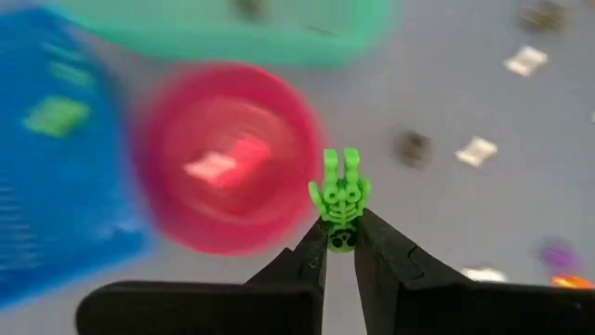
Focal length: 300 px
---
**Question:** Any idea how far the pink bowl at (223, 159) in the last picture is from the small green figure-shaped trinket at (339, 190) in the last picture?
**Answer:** roughly 14cm

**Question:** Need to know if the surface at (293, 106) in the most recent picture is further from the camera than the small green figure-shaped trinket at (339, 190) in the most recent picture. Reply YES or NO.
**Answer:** YES

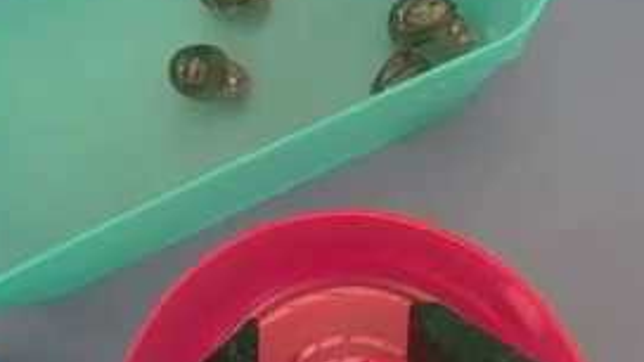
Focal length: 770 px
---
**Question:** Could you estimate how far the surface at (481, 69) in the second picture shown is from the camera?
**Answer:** roughly 19cm

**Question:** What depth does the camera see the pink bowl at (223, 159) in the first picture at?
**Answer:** roughly 22cm

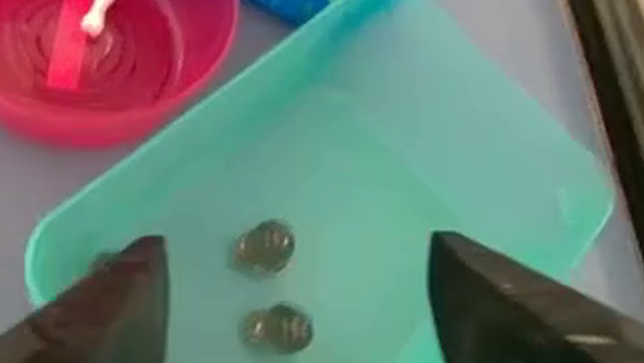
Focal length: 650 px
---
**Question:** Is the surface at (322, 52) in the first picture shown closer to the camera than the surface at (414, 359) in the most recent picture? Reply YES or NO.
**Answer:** YES

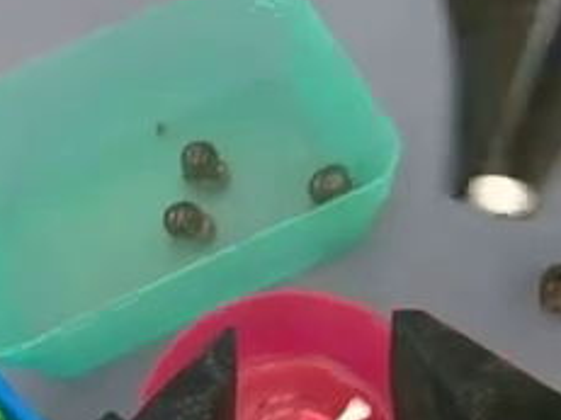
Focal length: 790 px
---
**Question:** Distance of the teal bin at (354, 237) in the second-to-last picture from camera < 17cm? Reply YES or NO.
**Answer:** NO

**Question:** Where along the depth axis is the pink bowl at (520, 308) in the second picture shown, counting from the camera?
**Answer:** roughly 19cm

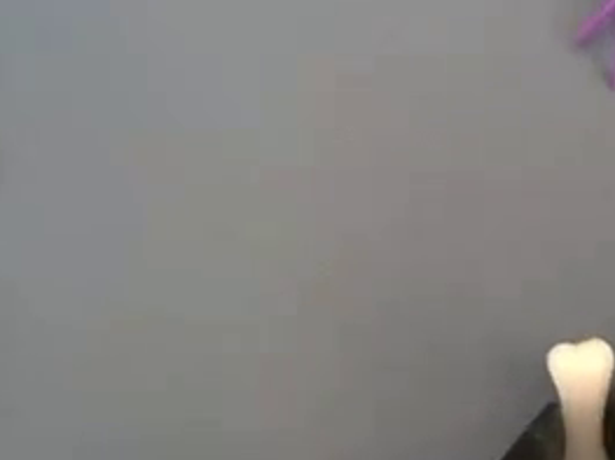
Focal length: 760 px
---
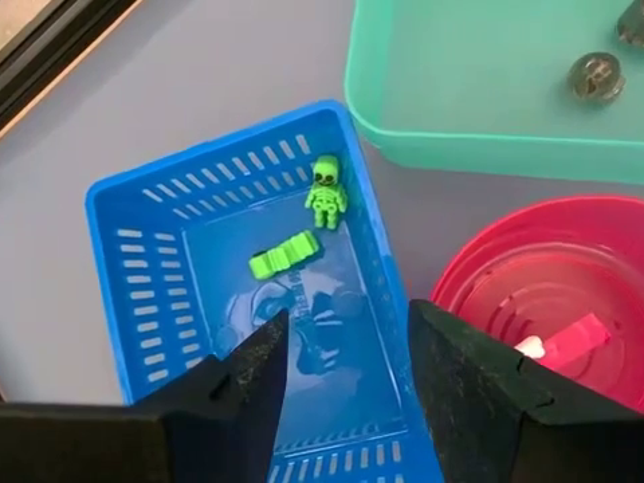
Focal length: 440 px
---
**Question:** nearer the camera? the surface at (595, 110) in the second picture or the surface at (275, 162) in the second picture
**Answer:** the surface at (275, 162) in the second picture

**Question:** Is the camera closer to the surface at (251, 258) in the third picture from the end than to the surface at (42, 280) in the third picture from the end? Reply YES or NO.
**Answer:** YES

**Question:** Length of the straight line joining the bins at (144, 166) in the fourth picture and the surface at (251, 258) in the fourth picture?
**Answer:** roughly 11cm

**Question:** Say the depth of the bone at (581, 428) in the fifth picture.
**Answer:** roughly 9cm

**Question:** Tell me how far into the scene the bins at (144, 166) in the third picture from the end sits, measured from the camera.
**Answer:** roughly 39cm

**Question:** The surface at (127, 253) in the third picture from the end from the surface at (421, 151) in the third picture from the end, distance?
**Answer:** roughly 15cm

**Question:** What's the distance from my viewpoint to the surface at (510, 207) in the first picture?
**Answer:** roughly 25cm

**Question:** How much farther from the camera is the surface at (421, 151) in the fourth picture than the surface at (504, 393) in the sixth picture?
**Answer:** 32cm

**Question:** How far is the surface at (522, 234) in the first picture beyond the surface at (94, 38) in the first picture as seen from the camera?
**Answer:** roughly 3cm

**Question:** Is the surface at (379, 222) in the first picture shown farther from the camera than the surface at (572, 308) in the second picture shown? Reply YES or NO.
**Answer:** NO

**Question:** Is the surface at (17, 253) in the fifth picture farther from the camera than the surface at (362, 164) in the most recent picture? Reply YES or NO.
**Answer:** NO

